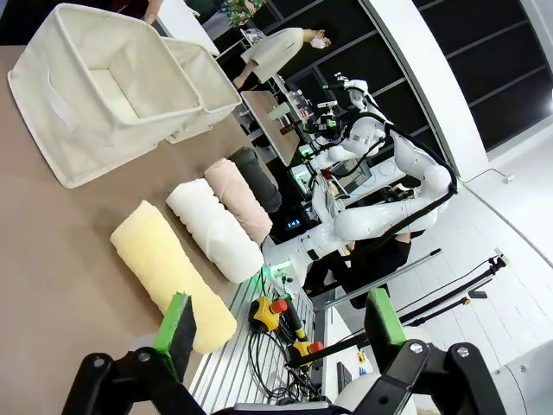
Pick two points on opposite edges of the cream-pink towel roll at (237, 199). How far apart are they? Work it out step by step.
True size: about 21.5 cm
Endpoints: (214, 163), (264, 239)
Size in the image = sqrt((264 - 214)^2 + (239 - 163)^2) = 91 px
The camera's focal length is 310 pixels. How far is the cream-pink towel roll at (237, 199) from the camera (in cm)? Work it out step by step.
Distance = focal length * true size / size in the image = 310 * 21.5 / 91 = 73.2 cm
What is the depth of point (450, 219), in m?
3.961
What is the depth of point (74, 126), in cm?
31.5
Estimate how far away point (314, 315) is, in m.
1.286
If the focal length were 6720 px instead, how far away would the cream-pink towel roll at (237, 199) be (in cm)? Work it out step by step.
Distance = focal length * true size / size in the image = 6720 * 21.5 / 91 = 1587.7 cm
